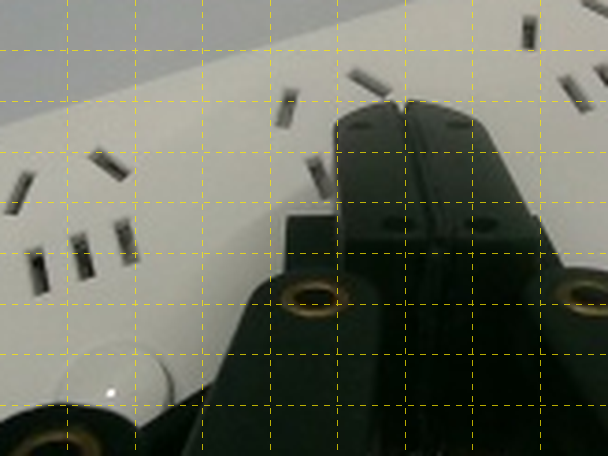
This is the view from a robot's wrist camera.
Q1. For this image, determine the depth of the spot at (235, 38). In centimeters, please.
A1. The estimated depth of the spot at (235, 38) from the camera is 17.9 centimeters.

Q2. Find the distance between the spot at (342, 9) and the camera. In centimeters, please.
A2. The camera is separated from the spot at (342, 9) by 18.1 centimeters.

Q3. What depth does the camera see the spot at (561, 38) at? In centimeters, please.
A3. The camera's distance to the spot at (561, 38) comes out to 13.1 centimeters.

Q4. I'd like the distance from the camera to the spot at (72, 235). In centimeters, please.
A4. From the lens, the spot at (72, 235) is about 11.8 centimeters away.

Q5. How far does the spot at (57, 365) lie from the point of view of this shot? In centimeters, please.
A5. The spot at (57, 365) appears at a camera distance of 10.8 centimeters.

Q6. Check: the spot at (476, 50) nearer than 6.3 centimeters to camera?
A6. Nope.

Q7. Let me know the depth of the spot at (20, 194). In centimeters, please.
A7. Seen from the camera, the spot at (20, 194) lies at a depth of 12.5 centimeters.

